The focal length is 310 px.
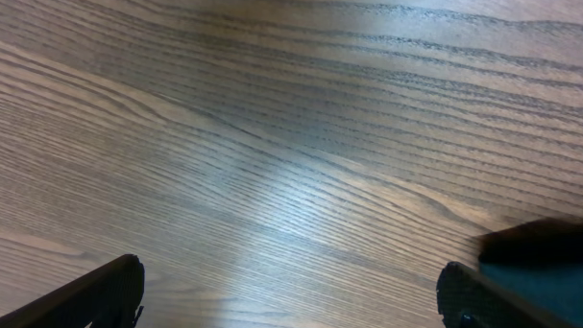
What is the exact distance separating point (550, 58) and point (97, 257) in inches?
13.63

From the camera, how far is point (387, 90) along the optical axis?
17.3cm

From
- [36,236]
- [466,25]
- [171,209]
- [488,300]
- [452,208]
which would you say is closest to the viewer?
[488,300]

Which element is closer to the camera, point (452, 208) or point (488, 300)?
point (488, 300)

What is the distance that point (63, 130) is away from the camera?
20.7 centimetres

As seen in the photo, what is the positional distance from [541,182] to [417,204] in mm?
75

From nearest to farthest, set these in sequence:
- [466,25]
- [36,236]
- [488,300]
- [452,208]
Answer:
[488,300] < [466,25] < [452,208] < [36,236]

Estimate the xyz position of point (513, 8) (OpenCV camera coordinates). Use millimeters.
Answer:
(107, -75, 148)

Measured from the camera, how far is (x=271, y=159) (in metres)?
0.202

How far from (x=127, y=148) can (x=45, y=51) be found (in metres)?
0.070

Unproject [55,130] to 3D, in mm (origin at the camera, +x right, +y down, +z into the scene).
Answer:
(-158, -22, 207)

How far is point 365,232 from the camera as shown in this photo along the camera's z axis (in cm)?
22.5

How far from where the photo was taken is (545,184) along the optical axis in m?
0.192

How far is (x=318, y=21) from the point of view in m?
0.159

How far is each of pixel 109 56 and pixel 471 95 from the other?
20.5cm

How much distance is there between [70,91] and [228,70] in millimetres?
103

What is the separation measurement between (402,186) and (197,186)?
139 millimetres

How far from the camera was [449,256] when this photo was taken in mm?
228

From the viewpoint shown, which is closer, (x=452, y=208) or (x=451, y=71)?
(x=451, y=71)

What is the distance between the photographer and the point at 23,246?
0.884ft

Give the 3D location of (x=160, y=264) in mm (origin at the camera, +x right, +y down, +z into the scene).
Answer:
(-110, 85, 263)

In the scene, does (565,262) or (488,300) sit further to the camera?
(565,262)

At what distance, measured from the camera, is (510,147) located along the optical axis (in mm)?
182
